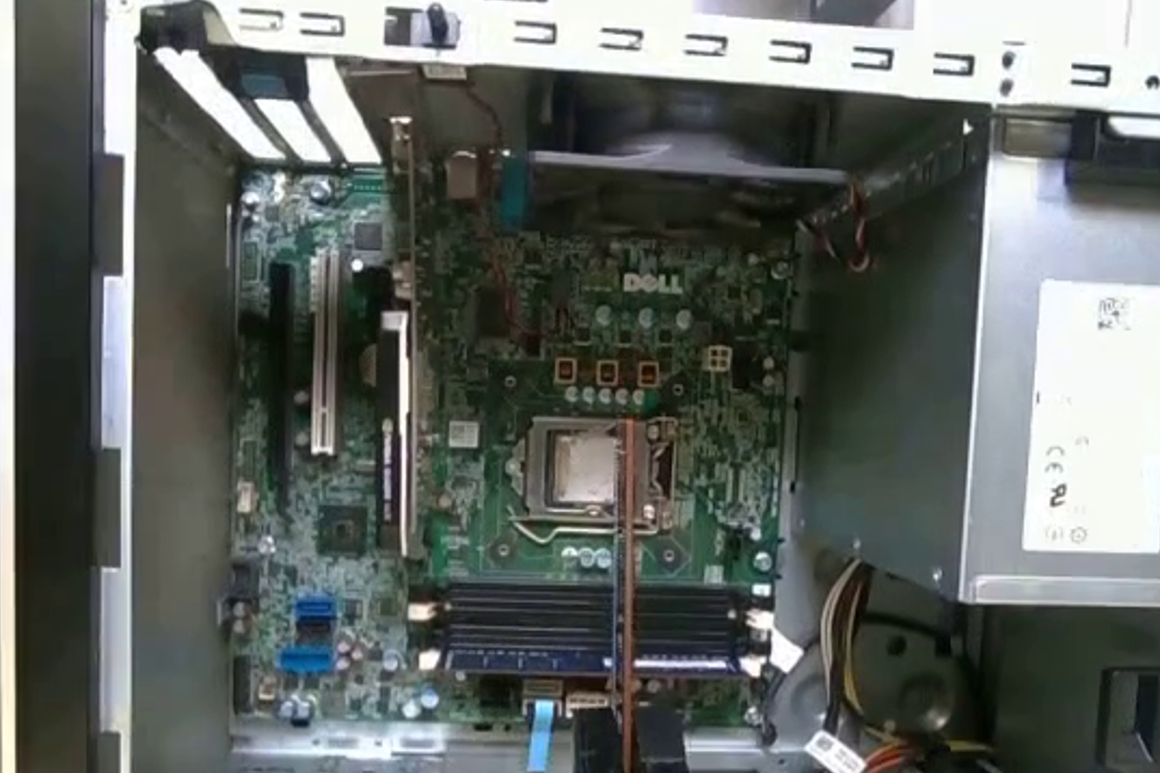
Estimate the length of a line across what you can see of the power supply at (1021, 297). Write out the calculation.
True size ≈ 13.9 cm
Opposite edges: (1015, 604), (1025, 120)
Size in the image = √((1025 - 1015)² + (604 - 120)²) = 484 px
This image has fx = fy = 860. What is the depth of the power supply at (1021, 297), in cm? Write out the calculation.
Distance = focal length · true size / size in the image = 860 · 13.9 / 484 = 24.7 cm
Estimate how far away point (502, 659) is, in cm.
36.7
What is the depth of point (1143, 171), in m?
0.23
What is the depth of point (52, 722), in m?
0.22
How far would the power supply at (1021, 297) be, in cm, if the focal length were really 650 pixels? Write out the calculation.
Distance = focal length · true size / size in the image = 650 · 13.9 / 484 = 18.7 cm
